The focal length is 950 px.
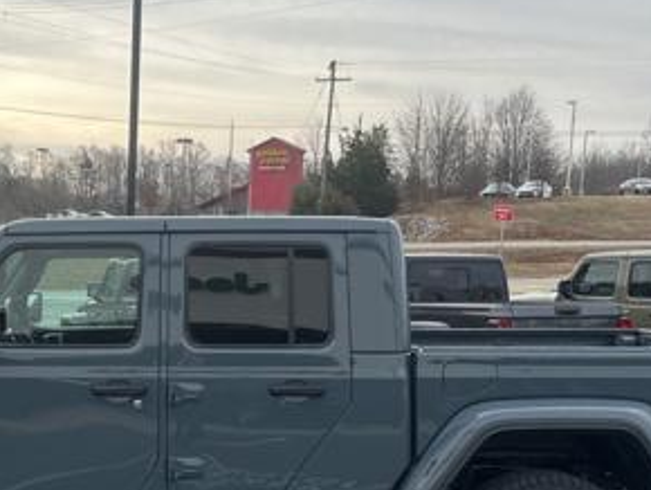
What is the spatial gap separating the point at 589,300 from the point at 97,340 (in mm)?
9824

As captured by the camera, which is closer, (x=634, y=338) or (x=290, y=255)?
(x=290, y=255)

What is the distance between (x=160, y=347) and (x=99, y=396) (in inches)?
13.1

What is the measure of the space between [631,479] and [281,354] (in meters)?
1.75

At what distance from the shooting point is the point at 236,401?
4003 millimetres

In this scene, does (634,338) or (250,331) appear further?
(634,338)

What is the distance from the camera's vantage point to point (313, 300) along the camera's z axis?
4.20 m

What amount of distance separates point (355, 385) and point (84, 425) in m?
1.17

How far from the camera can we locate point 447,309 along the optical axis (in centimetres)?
1010

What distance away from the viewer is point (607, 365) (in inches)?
168

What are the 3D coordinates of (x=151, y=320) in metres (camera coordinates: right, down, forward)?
(-0.75, 0.32, 4.05)

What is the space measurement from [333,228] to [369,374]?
673 millimetres

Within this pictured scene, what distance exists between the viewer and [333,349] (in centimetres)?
413

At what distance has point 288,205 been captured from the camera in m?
70.4

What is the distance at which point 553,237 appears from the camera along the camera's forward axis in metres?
63.2

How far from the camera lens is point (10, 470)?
3.84m

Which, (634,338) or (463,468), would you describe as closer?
(463,468)

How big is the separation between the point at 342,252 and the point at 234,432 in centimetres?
92

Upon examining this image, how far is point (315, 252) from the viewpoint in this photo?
4251mm

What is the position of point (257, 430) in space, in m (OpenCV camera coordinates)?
(-0.29, 0.79, 4.02)

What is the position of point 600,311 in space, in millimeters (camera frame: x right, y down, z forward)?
(3112, 790, 11564)
